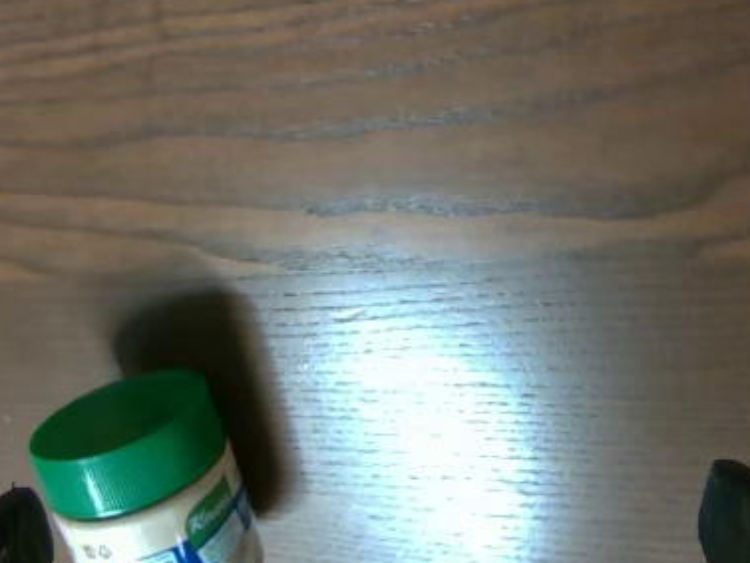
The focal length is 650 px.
width (the green lid)	5.9cm
